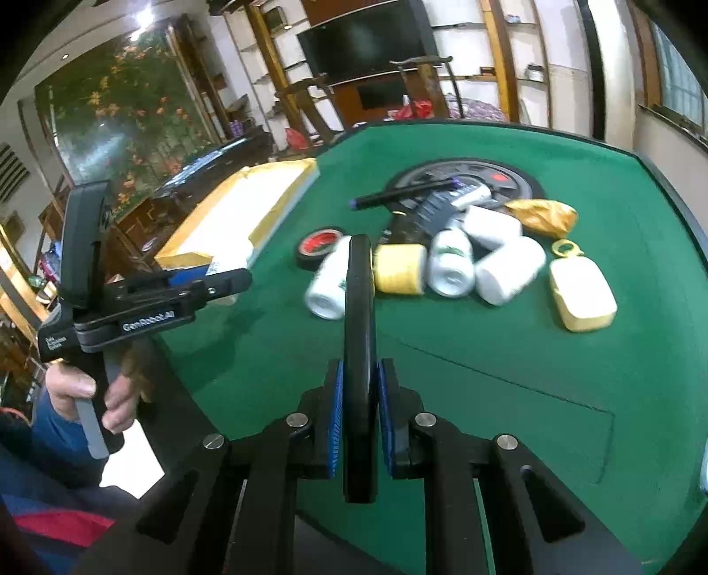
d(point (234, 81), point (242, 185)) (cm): 318.1
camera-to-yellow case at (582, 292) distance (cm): 17.0
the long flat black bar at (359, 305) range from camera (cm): 12.7
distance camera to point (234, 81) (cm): 223.6
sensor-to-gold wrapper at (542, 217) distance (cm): 21.0
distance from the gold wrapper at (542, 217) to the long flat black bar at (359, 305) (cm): 21.3
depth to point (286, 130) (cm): 230.0
